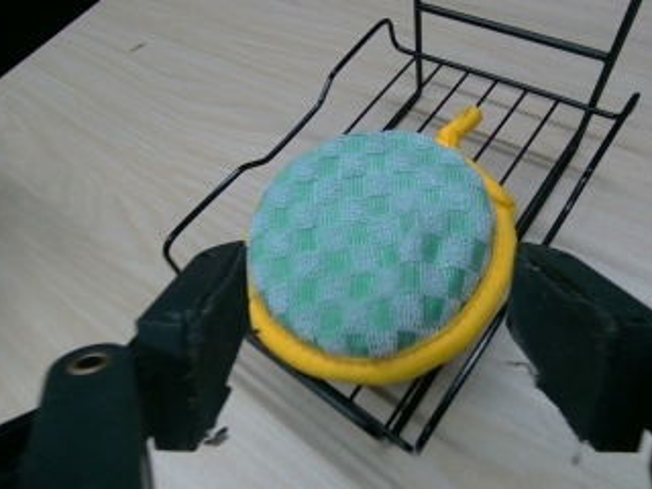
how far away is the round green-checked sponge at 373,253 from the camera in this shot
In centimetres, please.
17.1
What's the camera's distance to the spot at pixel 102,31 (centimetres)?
43.5
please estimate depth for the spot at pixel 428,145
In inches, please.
7.7
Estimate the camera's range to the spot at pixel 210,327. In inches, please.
2.9
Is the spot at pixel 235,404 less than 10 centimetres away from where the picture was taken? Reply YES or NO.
NO
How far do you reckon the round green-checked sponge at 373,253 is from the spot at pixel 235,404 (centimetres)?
11.1
